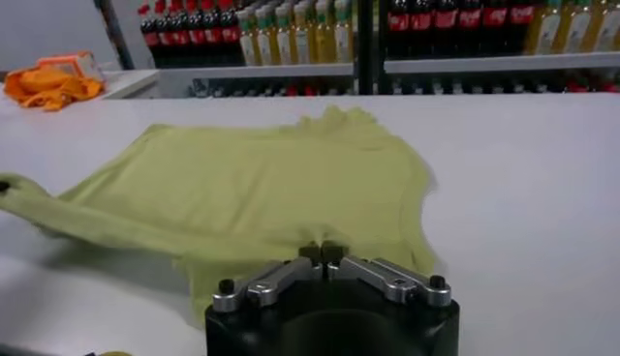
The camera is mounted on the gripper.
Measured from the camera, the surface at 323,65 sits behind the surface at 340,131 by 582 millimeters.
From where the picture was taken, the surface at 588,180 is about 394 millimeters away.
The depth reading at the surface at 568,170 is 414 millimeters.
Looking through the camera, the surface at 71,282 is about 338 millimeters away.
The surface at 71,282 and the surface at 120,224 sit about 87 millimeters from each other.
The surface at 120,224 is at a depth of 327 millimeters.
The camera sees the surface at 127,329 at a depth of 287 millimeters.
